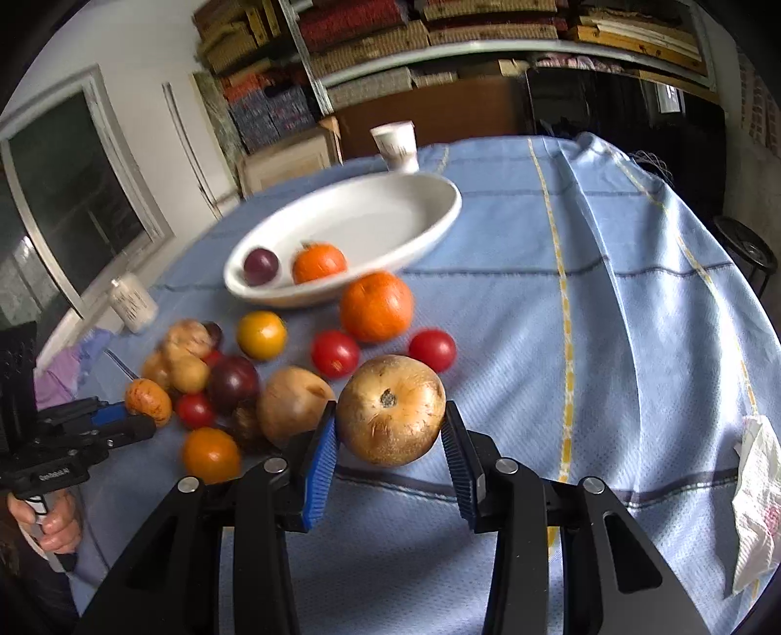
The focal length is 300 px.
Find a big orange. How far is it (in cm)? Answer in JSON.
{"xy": [377, 306], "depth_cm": 17.8}
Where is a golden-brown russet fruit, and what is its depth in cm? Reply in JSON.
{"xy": [391, 409], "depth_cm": 10.5}
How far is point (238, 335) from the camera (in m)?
0.203
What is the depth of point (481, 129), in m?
0.989
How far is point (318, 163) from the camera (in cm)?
123.2
